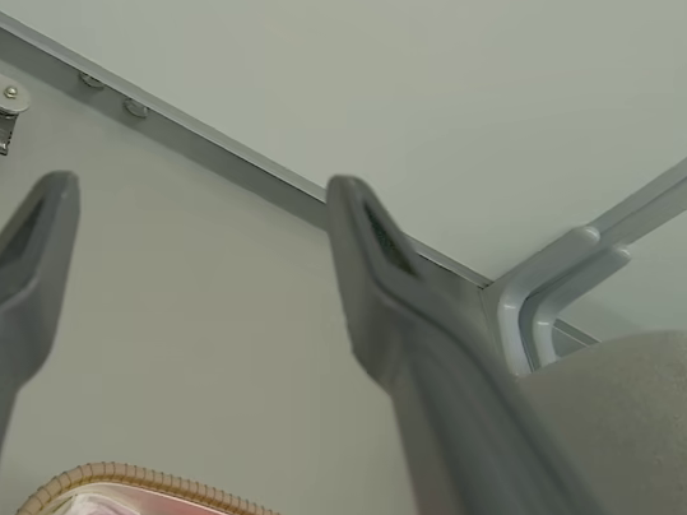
- I need the actual distance from the surface at (469, 249) to the surface at (470, 455), not the on-screen one.
1. 1676 millimetres 2. 943 millimetres
- 2
- The surface at (209, 143) and the surface at (574, 98): distance?
1. 478 millimetres 2. 1045 millimetres
- 1
- How far away from the viewer does the surface at (469, 249) sit?
1. 1009 millimetres 2. 2155 millimetres 3. 472 millimetres
- 1
- How much further away from here is the surface at (612, 333) than the surface at (209, 143)?
1. 533 millimetres 2. 1094 millimetres 3. 126 millimetres 4. 260 millimetres
- 4
